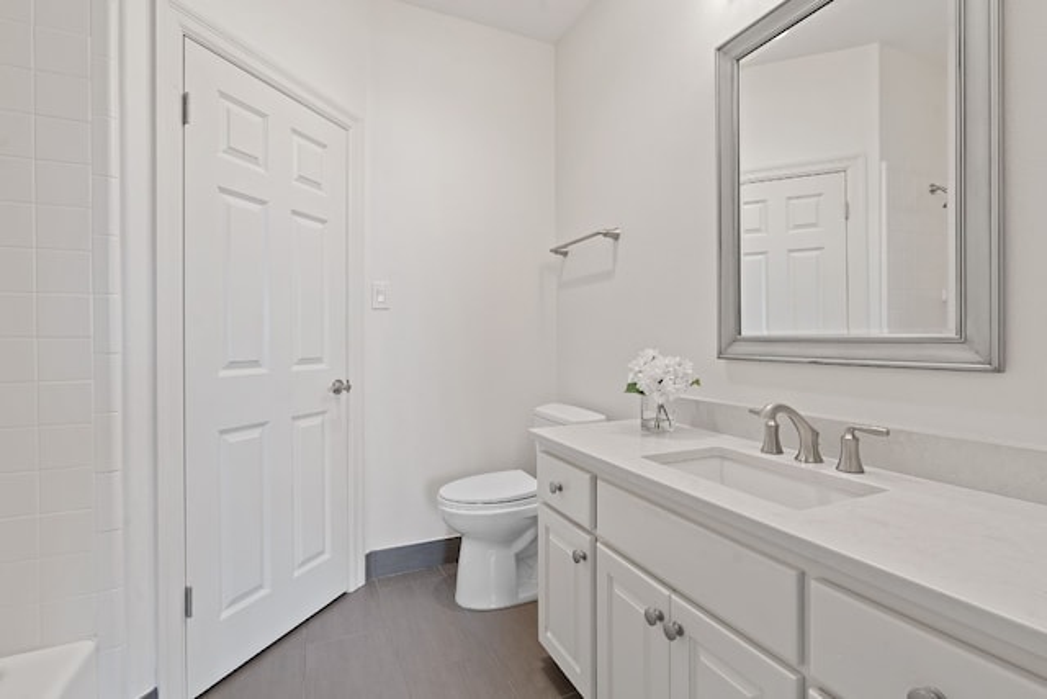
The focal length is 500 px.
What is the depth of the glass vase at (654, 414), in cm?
158.9
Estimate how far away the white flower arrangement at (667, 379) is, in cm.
151.7
